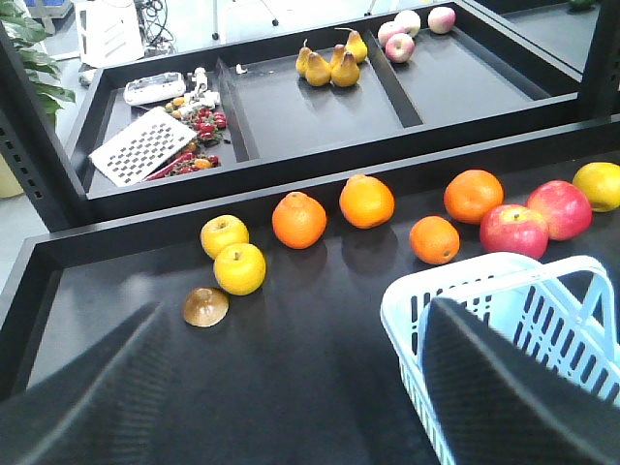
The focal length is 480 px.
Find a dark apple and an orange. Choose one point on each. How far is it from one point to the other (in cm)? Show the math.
Dark apple: at (511, 228), depth: about 69.0 cm
Orange: at (297, 218), depth: about 78.1 cm
Gap in the image plane: about 30.4 cm
Depth gap = 78.1 - 69.0 = 9.1 cm
Straight-line distance = sqrt(gap in the image plane^2 + depth gap^2) = sqrt(30.4^2 + 9.1^2) = 31.7 cm
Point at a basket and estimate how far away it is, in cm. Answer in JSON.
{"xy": [556, 329], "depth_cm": 53.3}
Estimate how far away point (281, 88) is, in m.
1.328
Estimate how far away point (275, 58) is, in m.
1.490
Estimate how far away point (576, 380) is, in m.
0.513
